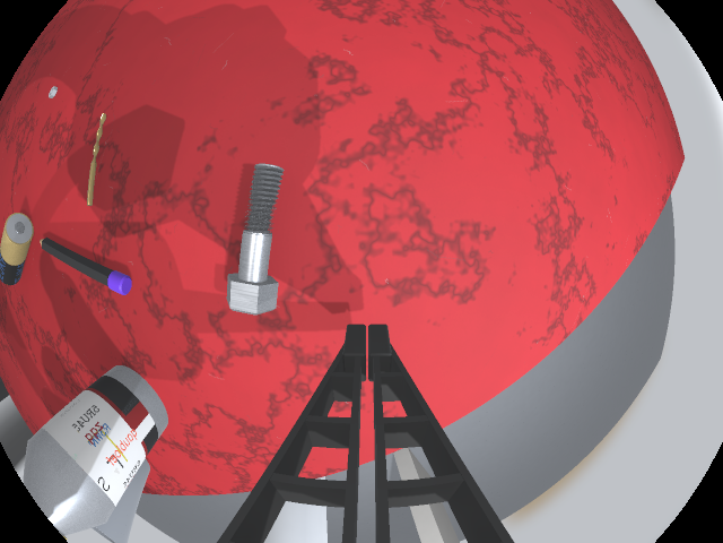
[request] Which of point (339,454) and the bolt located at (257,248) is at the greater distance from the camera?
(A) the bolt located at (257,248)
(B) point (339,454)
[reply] (B) point (339,454)
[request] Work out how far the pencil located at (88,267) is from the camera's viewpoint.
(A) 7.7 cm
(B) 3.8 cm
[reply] (A) 7.7 cm
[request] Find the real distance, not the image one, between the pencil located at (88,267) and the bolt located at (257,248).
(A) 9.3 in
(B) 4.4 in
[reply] (B) 4.4 in
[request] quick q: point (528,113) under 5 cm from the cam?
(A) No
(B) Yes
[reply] (A) No
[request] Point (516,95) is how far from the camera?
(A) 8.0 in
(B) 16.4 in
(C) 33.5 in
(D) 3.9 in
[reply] (D) 3.9 in
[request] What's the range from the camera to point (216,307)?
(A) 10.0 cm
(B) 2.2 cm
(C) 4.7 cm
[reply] (A) 10.0 cm
